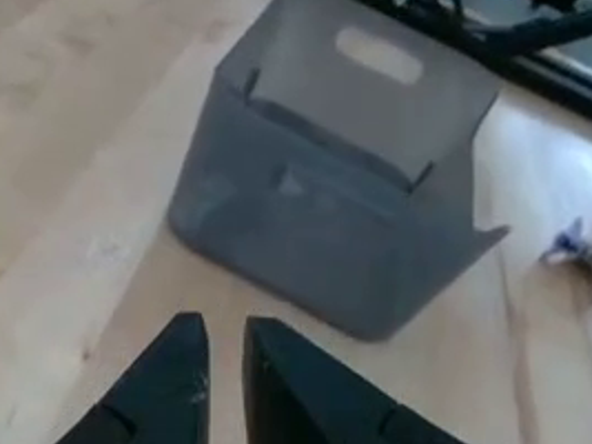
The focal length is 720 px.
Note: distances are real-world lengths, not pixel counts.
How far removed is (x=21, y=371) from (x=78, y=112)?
0.178 metres

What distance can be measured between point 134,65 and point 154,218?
14.6 cm

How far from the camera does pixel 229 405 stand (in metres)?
0.279

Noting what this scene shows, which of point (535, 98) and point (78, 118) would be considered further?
point (535, 98)

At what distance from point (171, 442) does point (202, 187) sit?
256 mm

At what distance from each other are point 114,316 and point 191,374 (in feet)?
0.692

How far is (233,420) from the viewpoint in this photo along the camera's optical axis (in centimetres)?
27.4

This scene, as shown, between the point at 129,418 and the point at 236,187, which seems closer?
the point at 129,418

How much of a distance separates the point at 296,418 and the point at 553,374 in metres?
0.348

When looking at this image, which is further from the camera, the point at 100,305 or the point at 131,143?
the point at 131,143

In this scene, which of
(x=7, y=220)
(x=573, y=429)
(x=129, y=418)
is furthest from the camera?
(x=573, y=429)

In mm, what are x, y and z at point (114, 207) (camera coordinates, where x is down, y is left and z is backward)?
(-7, 87, -334)

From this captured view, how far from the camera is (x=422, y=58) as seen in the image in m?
0.459

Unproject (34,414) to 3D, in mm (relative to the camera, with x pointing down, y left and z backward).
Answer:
(66, 89, -233)

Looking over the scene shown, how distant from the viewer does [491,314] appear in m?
0.416

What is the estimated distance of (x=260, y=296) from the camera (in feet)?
1.103

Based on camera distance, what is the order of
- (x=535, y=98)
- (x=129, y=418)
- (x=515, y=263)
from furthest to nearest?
(x=535, y=98)
(x=515, y=263)
(x=129, y=418)

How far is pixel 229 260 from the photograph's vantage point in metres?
0.333

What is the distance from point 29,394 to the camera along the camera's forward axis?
23.8 centimetres

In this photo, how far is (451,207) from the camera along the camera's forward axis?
0.395 metres

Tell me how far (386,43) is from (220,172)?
0.195 m

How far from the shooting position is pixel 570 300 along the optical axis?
1.529 feet

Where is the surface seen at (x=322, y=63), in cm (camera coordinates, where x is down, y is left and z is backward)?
(-10.1, -1.5, -46.7)
